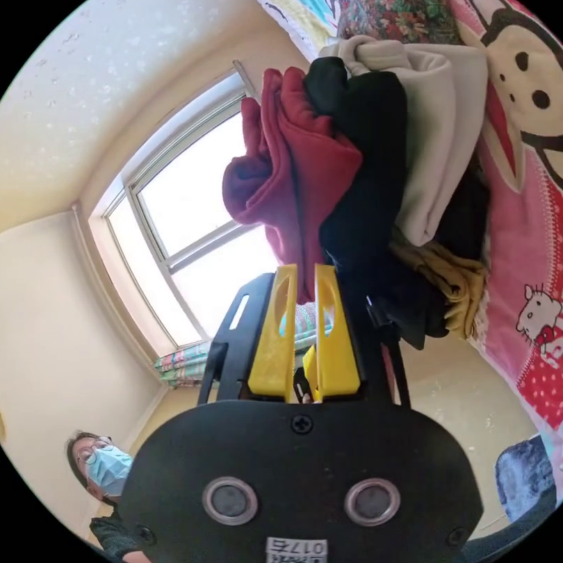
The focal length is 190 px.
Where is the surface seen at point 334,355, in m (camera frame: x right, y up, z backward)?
(0.020, -0.028, -0.069)

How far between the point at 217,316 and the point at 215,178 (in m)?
1.28

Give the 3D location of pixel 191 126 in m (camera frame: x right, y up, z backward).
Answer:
(-0.661, 1.059, -1.014)

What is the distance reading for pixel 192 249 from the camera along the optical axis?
168.4cm

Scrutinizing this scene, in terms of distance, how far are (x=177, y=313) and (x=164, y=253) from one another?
713mm

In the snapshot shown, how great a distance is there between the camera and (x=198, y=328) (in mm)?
2021

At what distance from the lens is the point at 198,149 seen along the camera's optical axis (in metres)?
1.25

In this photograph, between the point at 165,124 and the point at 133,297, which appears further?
the point at 133,297

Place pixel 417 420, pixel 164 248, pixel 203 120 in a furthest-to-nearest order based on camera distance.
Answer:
pixel 164 248
pixel 203 120
pixel 417 420

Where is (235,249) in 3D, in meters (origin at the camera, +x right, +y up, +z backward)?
(-0.389, 0.266, -1.585)

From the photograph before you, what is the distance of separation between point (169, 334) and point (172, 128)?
7.279 feet

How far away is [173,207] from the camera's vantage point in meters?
1.56

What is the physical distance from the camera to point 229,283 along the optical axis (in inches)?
68.81

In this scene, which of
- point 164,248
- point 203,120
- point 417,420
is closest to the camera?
point 417,420

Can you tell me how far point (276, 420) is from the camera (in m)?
0.05

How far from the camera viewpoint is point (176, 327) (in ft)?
7.13

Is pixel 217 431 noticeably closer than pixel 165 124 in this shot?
Yes

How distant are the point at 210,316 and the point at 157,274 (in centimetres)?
75.6

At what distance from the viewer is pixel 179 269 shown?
177.8 centimetres

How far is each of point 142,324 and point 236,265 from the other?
4.831 ft

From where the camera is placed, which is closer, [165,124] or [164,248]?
[165,124]

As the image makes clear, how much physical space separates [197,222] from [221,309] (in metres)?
0.85

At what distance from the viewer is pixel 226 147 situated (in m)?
1.25
